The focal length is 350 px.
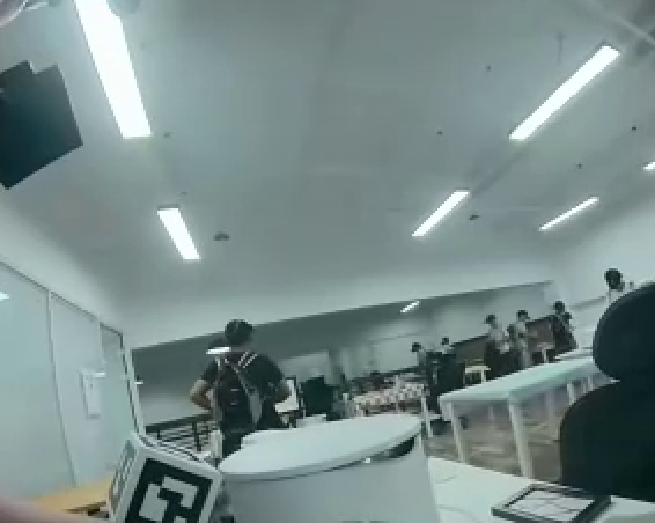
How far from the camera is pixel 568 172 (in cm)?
495.1

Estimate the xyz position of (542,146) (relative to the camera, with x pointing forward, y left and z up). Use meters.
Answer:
(4.286, -2.818, 1.674)

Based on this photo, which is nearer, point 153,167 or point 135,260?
point 153,167

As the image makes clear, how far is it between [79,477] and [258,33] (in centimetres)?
388.0

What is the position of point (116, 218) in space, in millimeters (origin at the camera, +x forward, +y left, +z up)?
(4243, 2642, 629)

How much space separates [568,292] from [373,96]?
4544mm

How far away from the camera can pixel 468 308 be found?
210.47 inches

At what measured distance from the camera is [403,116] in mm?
3852

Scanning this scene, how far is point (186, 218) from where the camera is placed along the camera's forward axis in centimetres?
478.4

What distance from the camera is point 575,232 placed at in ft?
17.580

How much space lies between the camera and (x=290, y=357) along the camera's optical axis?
5.263 m

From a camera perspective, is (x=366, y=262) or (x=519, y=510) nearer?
(x=519, y=510)

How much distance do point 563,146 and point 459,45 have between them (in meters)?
2.453

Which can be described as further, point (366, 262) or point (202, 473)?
point (366, 262)

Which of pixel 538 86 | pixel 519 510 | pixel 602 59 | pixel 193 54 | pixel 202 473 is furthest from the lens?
pixel 538 86

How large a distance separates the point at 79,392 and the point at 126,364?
5.263ft

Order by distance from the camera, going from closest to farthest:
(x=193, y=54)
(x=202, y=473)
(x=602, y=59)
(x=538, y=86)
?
(x=202, y=473) → (x=602, y=59) → (x=193, y=54) → (x=538, y=86)

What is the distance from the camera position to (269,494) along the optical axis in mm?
152

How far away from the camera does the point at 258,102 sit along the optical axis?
334.1cm

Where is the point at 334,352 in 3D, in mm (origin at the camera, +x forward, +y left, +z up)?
(5257, -95, -1394)

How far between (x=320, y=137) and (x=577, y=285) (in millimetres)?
4755

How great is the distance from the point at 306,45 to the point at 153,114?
1.467 meters

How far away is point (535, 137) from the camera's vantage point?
13.516 feet
